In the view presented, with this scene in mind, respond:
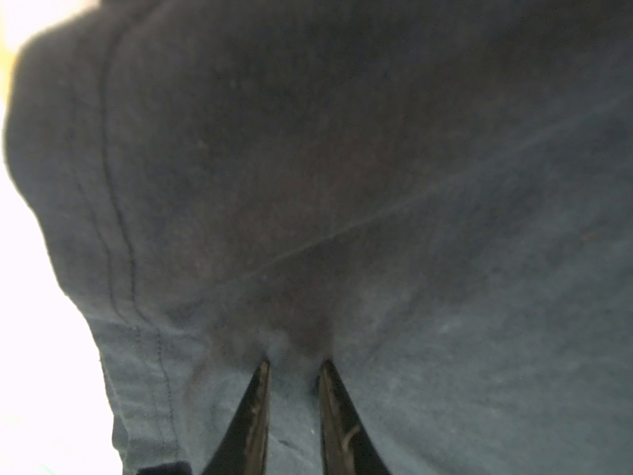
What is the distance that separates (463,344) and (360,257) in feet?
0.131

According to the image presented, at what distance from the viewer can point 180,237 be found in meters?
0.076

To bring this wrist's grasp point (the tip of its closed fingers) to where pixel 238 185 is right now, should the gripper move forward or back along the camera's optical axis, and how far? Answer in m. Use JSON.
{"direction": "back", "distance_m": 0.026}

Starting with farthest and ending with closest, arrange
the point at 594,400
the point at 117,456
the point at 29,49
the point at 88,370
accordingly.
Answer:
the point at 117,456
the point at 88,370
the point at 594,400
the point at 29,49

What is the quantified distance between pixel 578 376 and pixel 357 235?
7.4 centimetres

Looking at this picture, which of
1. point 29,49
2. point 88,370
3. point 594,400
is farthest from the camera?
point 88,370

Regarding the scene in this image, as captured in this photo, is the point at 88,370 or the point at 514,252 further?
the point at 88,370

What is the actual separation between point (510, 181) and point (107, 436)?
19.4 cm

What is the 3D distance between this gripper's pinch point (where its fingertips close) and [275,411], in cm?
2.0

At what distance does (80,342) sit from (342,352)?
10.4cm

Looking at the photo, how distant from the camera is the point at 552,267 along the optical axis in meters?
0.072

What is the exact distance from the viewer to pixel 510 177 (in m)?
0.065

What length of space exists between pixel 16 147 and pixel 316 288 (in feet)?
0.308

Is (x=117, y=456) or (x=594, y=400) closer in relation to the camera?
(x=594, y=400)

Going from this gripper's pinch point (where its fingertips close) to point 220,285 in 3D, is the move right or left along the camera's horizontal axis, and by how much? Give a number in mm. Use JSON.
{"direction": "left", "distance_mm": 22}

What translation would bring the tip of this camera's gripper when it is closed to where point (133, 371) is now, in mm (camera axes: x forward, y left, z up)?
(5, 64, -1)

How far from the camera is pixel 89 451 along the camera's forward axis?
0.137m

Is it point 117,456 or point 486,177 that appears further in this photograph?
point 117,456

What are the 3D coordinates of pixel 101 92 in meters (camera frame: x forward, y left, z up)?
(0.061, 0.054, 0.034)

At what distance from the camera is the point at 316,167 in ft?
0.216

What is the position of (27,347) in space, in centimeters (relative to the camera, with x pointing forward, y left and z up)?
(10.7, 12.6, -4.5)

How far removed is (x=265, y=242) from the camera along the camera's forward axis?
7.5 centimetres

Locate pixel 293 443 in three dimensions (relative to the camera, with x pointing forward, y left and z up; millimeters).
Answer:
(112, 10, -80)

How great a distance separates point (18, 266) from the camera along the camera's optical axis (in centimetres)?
8.8

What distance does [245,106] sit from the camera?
0.062 metres

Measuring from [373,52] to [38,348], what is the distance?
163 mm

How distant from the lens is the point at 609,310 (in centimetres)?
7.5
